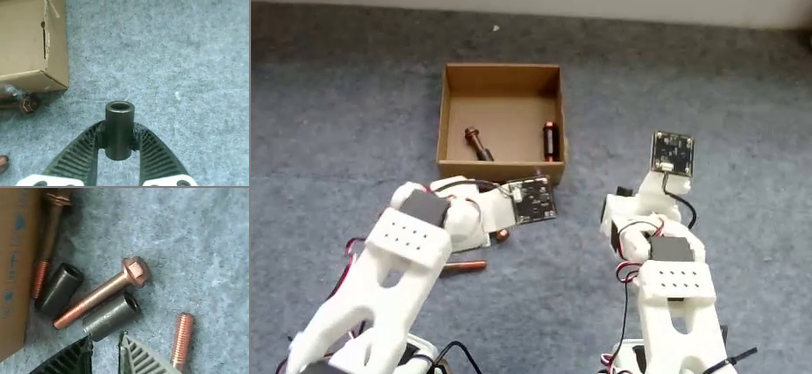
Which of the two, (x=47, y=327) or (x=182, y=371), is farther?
(x=47, y=327)

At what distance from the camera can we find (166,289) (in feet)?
0.57

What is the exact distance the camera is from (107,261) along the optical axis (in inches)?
7.20

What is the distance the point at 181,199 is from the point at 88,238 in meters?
0.06

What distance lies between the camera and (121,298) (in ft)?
0.56

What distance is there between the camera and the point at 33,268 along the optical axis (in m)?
0.19

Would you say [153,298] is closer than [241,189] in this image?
No

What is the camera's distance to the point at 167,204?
168 mm

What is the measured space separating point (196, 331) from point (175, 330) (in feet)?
0.04

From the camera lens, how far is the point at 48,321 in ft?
0.66

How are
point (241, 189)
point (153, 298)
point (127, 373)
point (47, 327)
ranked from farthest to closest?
point (47, 327) > point (153, 298) > point (241, 189) > point (127, 373)

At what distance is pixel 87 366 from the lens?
118mm

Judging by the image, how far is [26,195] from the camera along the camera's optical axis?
6.47 inches

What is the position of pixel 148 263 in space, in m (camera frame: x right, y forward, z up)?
(0.015, 0.175, 0.011)

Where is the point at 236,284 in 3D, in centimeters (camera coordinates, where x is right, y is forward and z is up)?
(6.4, 16.3, -0.2)

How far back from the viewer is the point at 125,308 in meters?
0.17

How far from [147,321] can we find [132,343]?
6.5 centimetres

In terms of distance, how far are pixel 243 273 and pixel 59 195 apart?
117 mm

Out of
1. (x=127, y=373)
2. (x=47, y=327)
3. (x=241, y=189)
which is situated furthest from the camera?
(x=47, y=327)

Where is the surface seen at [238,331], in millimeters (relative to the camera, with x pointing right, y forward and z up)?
(67, 167, -30)

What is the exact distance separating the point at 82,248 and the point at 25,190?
49 millimetres

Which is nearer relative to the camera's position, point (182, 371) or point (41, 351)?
point (182, 371)

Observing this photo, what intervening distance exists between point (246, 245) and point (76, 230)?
0.10m
